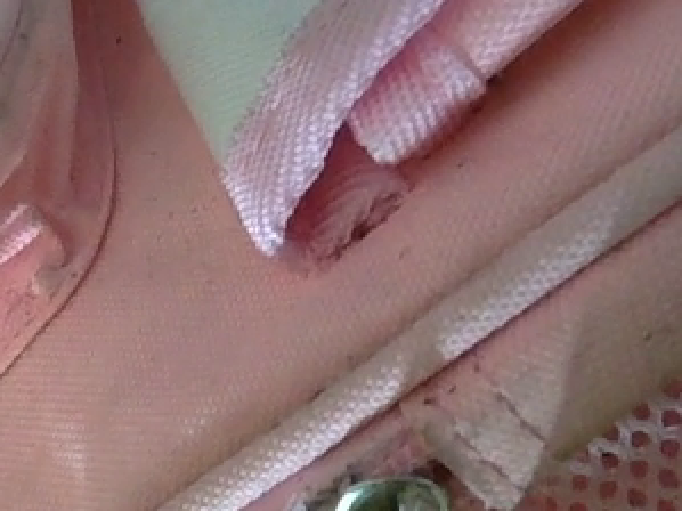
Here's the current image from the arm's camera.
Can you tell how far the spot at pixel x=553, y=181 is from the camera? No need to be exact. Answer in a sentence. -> From the viewpoint of this photo, the spot at pixel x=553, y=181 is 8 centimeters away.
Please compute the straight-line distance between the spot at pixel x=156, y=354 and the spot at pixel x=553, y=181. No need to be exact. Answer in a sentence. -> As the crow flies, the spot at pixel x=156, y=354 to the spot at pixel x=553, y=181 is 5 centimeters.
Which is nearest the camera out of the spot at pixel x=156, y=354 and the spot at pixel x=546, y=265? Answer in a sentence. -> Depth-wise, of the spot at pixel x=156, y=354 and the spot at pixel x=546, y=265, the nearer is the spot at pixel x=546, y=265.
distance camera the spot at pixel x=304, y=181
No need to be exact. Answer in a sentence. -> The z-distance from the camera to the spot at pixel x=304, y=181 is 9 centimeters.
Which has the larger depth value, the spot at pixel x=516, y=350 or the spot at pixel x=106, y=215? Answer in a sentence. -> Of the spot at pixel x=516, y=350 and the spot at pixel x=106, y=215, the one farther from the camera is the spot at pixel x=106, y=215.
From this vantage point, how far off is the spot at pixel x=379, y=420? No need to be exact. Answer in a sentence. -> The scene depth at the spot at pixel x=379, y=420 is 8 centimeters.
